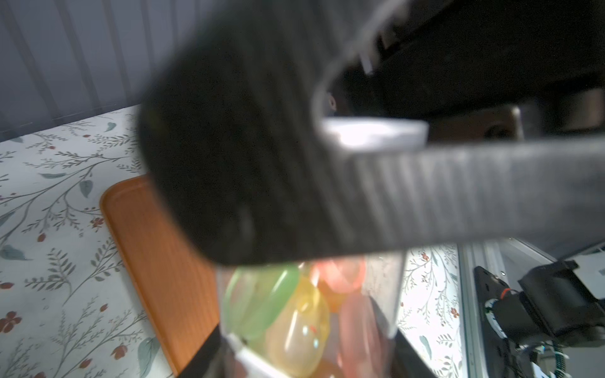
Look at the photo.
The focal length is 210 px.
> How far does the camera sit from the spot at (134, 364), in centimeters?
20.5 cm
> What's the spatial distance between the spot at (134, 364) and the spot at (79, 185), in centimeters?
23.7 cm
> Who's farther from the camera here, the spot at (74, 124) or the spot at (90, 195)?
the spot at (74, 124)
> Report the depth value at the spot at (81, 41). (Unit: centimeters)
32.5 cm
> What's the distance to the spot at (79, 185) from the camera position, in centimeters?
29.4 cm
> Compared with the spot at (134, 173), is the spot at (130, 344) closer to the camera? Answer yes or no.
yes
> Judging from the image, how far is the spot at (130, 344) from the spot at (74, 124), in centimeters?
35.4 cm
